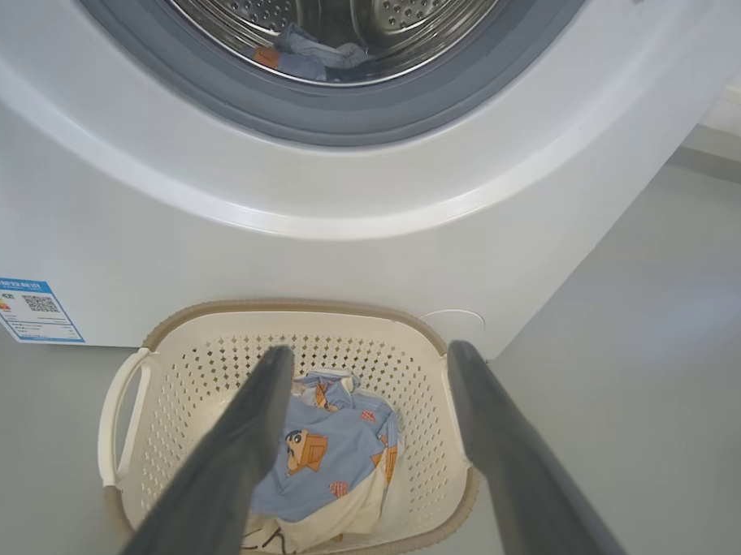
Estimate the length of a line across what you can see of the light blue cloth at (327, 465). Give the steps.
Real size ~ 13.6 cm
Endpoints: (308, 515), (357, 391)
Size in pixels = sqrt((357 - 308)**2 + (515 - 391)**2) = 133 px
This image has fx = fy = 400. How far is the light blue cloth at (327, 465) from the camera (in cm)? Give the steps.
Depth = focal length * real size / size in pixels = 400 * 13.6 / 133 = 40.9 cm
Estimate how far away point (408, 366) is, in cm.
44.5
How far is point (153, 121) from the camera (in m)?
0.27
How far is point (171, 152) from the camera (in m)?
0.28
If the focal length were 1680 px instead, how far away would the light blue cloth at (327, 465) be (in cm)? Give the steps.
Depth = focal length * real size / size in pixels = 1680 * 13.6 / 133 = 171.8 cm
